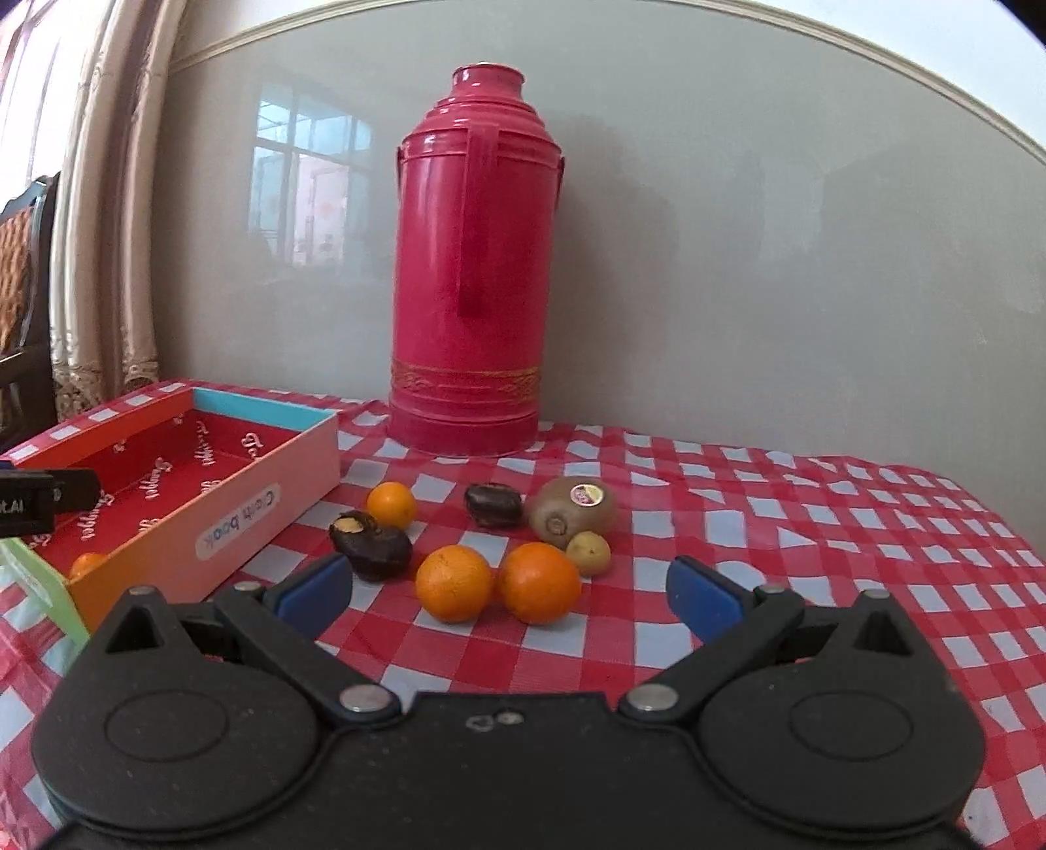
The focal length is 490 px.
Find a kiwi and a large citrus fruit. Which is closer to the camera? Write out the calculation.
Kiwi: pixel (572, 506), depth: about 28.8 cm
Large citrus fruit: pixel (455, 577), depth: about 22.1 cm
Comparison: 22.1 < 28.8
Answer: large citrus fruit
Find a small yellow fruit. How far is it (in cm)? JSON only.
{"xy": [590, 553], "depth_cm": 26.8}
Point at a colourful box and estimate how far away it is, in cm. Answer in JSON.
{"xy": [201, 473], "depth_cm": 34.4}
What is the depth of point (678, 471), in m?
0.426
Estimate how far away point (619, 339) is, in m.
0.518
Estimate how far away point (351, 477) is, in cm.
37.3
